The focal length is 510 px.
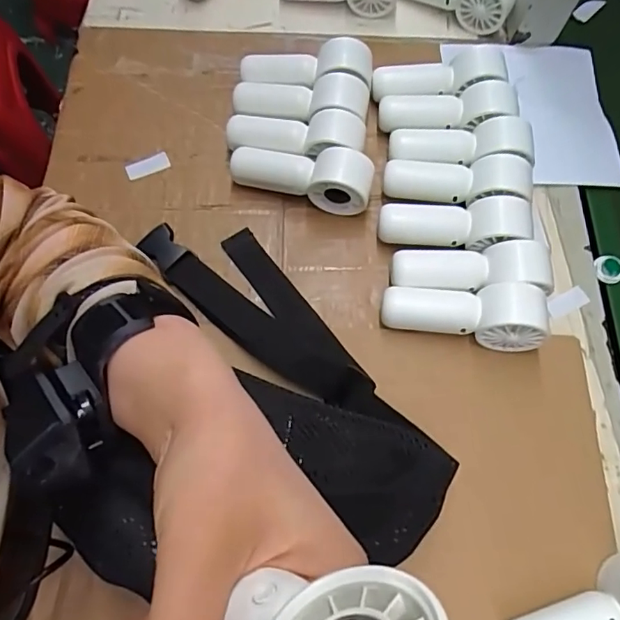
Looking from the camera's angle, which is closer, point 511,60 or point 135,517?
point 135,517

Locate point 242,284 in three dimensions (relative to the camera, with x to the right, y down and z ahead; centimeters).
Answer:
(-5.0, -2.0, 38.0)

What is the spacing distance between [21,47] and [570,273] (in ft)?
3.377

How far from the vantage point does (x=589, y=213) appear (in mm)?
426

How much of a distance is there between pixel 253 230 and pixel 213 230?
0.031 m

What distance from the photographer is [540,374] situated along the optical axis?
364mm

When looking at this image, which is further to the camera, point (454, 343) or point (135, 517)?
point (454, 343)

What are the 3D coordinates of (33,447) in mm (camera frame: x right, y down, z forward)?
(-113, 56, 212)

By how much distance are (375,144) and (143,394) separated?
314 millimetres

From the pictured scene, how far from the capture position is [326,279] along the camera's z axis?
0.386 metres

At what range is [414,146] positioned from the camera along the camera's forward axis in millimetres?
396

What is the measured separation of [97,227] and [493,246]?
0.265m

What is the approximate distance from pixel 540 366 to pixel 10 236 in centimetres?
35.2

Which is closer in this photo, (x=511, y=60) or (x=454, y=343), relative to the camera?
(x=454, y=343)

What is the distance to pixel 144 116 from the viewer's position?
433 mm

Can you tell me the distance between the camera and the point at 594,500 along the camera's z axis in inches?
13.46

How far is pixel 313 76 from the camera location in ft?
1.333

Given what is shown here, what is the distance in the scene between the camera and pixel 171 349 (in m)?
0.219

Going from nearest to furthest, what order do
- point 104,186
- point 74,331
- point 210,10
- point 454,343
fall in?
point 74,331 < point 454,343 < point 104,186 < point 210,10

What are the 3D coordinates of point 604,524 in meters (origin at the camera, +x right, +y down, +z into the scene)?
(0.191, 0.138, 0.337)

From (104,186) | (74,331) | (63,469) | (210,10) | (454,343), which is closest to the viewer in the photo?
(63,469)

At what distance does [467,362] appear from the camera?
1.195 feet

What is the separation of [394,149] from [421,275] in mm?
108
